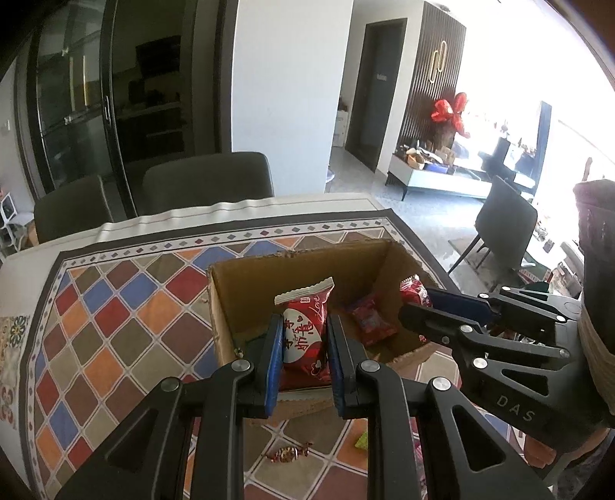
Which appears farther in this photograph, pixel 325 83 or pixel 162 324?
pixel 325 83

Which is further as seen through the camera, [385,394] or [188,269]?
[188,269]

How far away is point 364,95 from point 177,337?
3631 mm

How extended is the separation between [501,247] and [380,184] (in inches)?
69.26

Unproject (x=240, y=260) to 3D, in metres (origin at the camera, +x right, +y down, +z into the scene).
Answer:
(-0.066, -0.001, 0.236)

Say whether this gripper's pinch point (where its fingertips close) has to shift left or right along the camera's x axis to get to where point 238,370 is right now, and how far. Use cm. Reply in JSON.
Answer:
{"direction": "left", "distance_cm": 2.4}

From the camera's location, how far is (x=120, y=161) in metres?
1.029

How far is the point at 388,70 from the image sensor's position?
206.1cm

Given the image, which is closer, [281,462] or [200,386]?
[200,386]

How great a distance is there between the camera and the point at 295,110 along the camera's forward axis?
1.108 metres

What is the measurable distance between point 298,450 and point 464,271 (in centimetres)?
188.6

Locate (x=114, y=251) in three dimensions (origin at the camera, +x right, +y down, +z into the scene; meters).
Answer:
(-0.450, -0.024, 0.425)

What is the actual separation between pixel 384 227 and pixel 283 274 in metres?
0.399

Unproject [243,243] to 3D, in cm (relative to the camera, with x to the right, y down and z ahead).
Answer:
(-12.9, -3.8, 48.6)

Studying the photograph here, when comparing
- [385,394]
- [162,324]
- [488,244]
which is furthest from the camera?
[488,244]

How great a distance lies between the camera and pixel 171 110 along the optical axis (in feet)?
7.167

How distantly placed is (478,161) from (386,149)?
159.2 centimetres

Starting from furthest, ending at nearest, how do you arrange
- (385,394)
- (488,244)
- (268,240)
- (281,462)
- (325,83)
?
1. (488,244)
2. (325,83)
3. (268,240)
4. (281,462)
5. (385,394)

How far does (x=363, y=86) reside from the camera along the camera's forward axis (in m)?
2.614

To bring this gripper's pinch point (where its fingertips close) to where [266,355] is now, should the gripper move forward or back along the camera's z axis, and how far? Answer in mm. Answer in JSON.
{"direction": "back", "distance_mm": 44}

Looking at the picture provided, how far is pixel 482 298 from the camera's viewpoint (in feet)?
0.406

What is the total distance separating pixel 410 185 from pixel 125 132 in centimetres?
357.8

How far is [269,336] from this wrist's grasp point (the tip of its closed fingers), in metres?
0.035

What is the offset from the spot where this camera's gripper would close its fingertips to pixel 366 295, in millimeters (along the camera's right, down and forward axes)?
(95, 19, 224)

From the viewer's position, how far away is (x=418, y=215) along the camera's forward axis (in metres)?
2.139

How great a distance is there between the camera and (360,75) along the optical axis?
249.1 cm

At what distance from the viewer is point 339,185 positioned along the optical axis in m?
2.386
